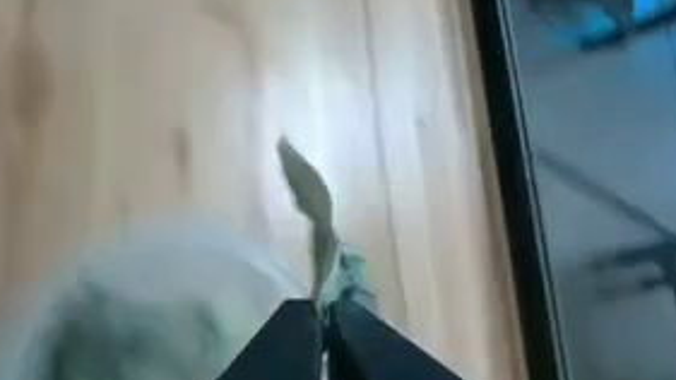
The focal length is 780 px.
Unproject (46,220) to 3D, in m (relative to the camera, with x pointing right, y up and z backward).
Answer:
(-0.093, -0.010, -0.242)

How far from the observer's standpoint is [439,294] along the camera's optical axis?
42.7cm

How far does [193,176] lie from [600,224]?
300.3 centimetres

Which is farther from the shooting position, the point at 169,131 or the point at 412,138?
the point at 412,138

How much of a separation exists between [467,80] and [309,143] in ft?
0.655

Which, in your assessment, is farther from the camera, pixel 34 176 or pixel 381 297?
pixel 381 297

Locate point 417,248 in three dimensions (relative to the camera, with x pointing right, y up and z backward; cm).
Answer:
(4.1, -3.1, -42.1)

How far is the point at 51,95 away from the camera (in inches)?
10.15

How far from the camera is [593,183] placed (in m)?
3.171

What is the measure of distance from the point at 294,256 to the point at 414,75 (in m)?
0.180

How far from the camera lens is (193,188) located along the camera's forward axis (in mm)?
299

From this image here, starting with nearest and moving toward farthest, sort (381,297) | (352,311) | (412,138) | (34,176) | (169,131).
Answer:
(352,311)
(34,176)
(169,131)
(381,297)
(412,138)

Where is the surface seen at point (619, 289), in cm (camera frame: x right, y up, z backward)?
(103.9, -37.3, -301.6)

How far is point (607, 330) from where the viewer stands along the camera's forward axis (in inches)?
116.99

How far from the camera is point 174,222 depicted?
0.286 m

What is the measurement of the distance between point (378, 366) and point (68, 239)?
187mm

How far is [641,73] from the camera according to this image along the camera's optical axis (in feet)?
11.088

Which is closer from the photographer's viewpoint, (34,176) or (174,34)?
(34,176)

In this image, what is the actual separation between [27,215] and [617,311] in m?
3.005

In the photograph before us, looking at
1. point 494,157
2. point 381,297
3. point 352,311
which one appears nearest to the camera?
point 352,311

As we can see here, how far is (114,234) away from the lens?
26.2 cm

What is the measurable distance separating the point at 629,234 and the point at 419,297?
2.873 meters

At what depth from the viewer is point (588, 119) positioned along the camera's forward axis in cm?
324.4
